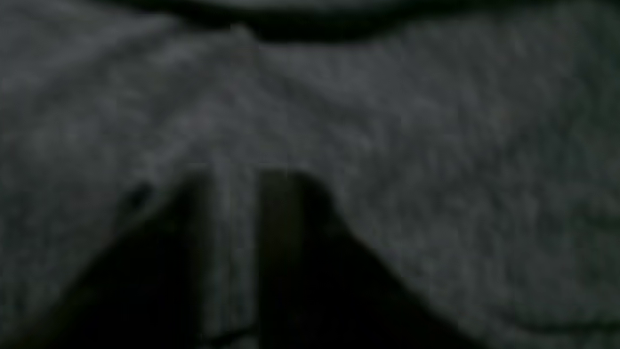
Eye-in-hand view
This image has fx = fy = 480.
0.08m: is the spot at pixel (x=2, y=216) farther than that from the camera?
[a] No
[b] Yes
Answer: b
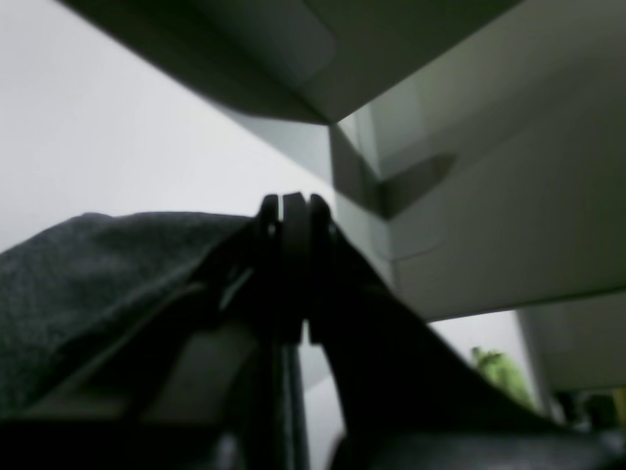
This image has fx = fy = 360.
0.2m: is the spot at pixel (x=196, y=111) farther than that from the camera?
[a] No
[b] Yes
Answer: b
